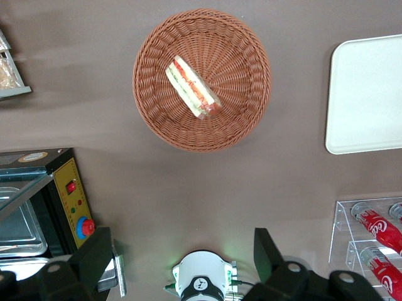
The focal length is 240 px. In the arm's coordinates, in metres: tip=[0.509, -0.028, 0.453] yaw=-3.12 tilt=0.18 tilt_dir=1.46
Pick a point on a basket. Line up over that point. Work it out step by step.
Basket: pixel (158, 112)
Spot straight below the gripper: (201, 112)
Offset right in the picture ≈ -0.099 m
Offset up in the picture ≈ 0.002 m
Picture right, in the arm's axes = (cos(yaw), sin(yaw)) = (cos(-3.12), sin(-3.12)) = (-1.000, -0.022)
Picture up, in the arm's axes = (-sin(yaw), cos(yaw)) = (0.022, -1.000)
Move = offset right × picture right + offset up × picture up = -0.099 × (-1.000, -0.022) + 0.002 × (0.022, -1.000) = (0.099, 0.000) m
Goal = tip + move = (0.509, -0.028) + (0.099, 0.000) = (0.608, -0.028) m
Distance to move = √(0.099² + 0.000²) = 0.099 m
Lined up before the move (within 0.02 m)? 0.099 ≥ 0.02, so no
